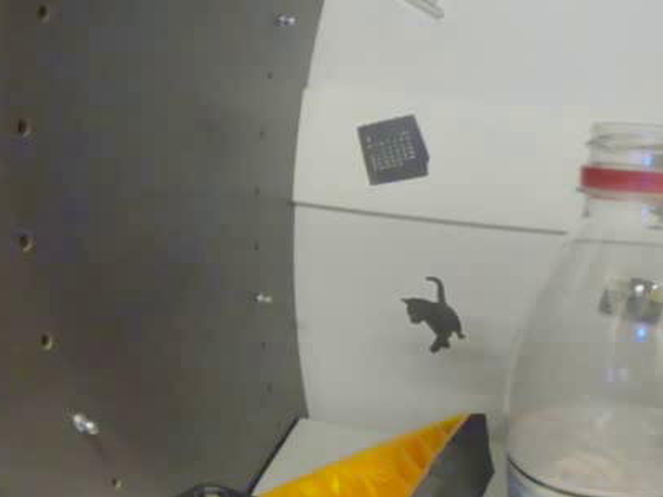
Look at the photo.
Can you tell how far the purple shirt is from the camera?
I can't find the purple shirt in this picture.

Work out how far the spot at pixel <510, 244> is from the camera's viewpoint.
Around 28.8 cm

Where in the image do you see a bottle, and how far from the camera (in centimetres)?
<619, 408>, 10.3 cm

